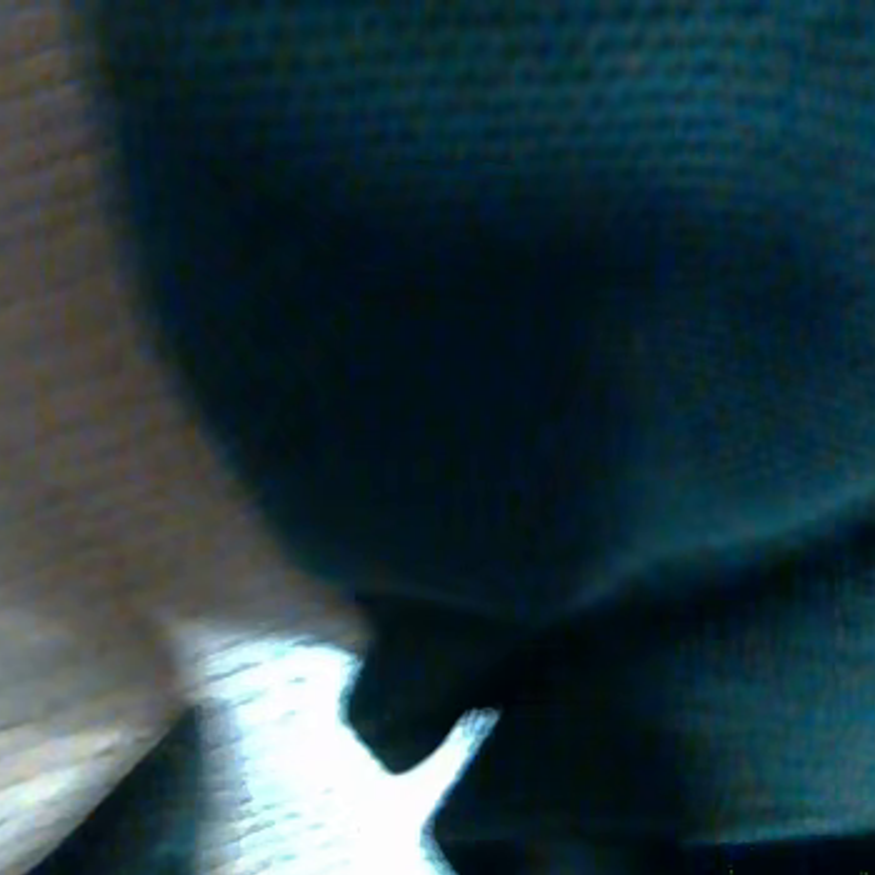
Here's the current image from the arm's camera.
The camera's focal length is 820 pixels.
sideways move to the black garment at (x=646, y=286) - 1.3 in to the right
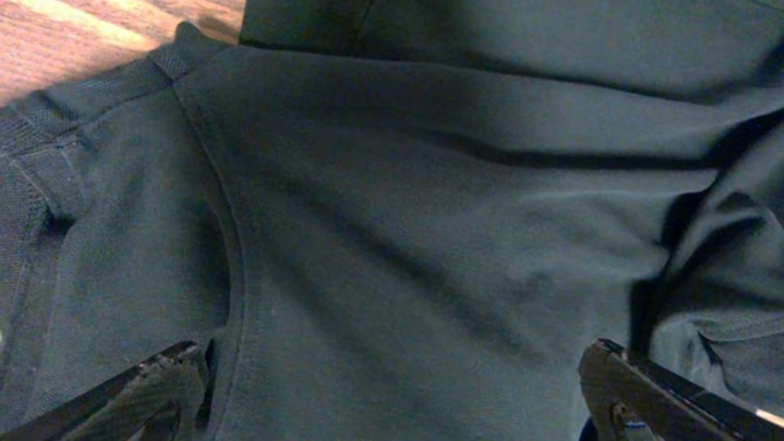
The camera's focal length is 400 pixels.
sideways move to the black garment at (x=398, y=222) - 0.1 in to the right
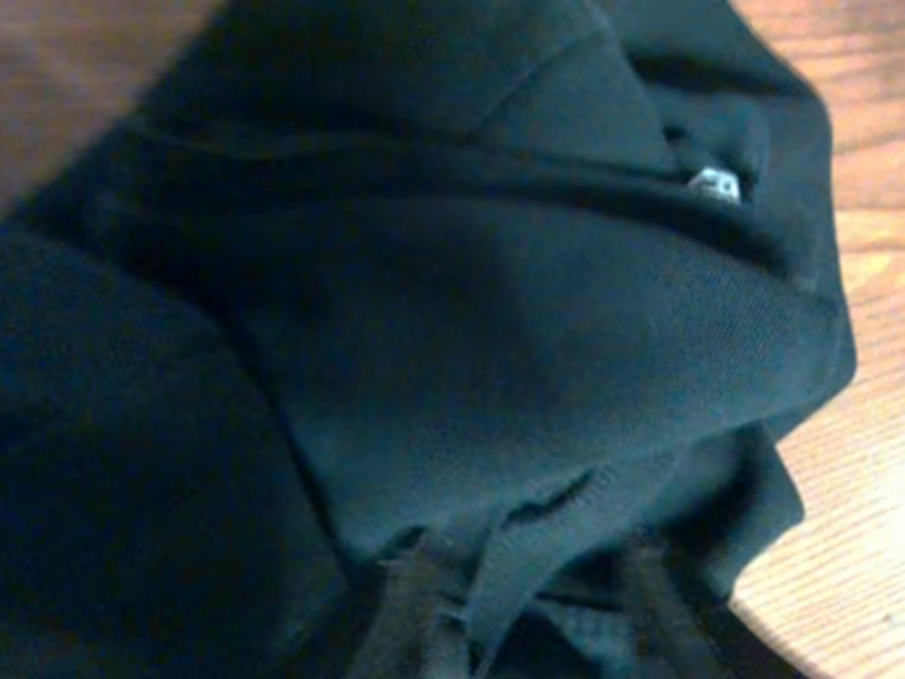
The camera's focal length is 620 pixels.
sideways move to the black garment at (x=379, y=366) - 1.2 in to the left
